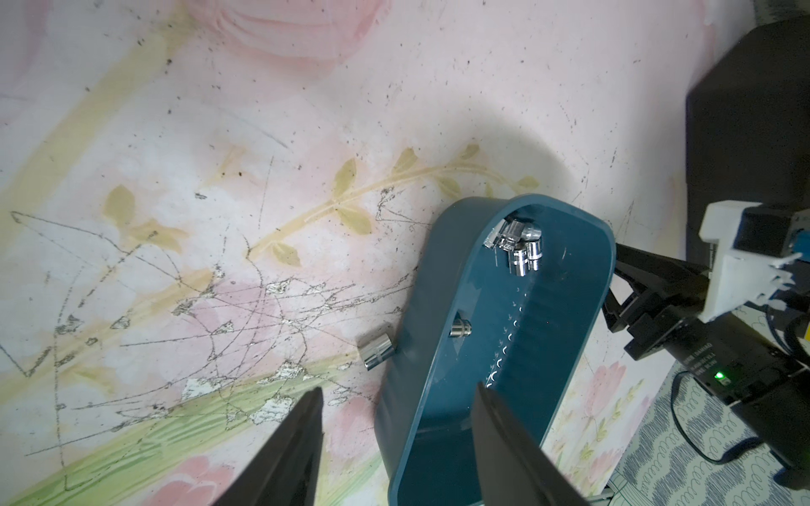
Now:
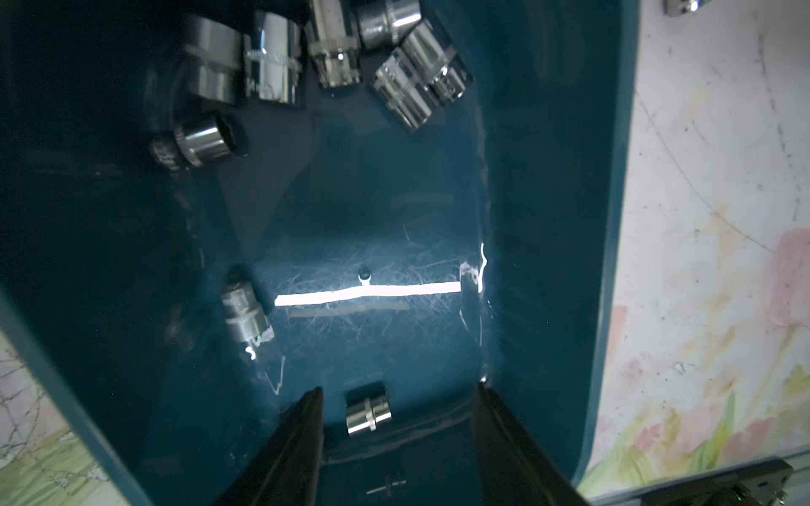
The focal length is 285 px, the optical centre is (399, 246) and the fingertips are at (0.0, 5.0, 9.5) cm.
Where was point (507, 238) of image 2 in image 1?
[526, 334]
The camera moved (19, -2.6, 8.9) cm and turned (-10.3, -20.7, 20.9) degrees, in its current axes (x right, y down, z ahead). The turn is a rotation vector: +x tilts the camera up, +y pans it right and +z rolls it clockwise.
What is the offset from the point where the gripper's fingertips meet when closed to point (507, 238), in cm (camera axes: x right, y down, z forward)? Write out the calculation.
Same point in image 1: (526, 334)
Lens distortion: small
With the camera's turn undone = (526, 334) rotated by (10.3, 20.7, -20.9) degrees = (695, 213)
Shift in x = 695 - 507 = 188 px
Pixels from centre = 695 - 399 = 296 px
Depth = (focal length * move right - pixels from centre * move ahead) / shift = (285 * 19 - 296 * 8.9) / 188 = (5415 - 2634.4) / 188 = 2780.6 / 188 = 14.8 cm
Right of the camera = (x - centre x) * depth / focal length = (507 - 399) * 14.8 / 285 = 5.6 cm
Down from the camera = (y - centre y) * depth / focal length = (238 - 246) * 14.8 / 285 = -0.4 cm
From the fingertips = (right, down, depth) - fingertips = (5.6, -0.4, 14.8) - (0.0, 5.0, 9.5) = (5.6, -5.4, 5.3) cm
Would the fingertips close on that exact spot? no
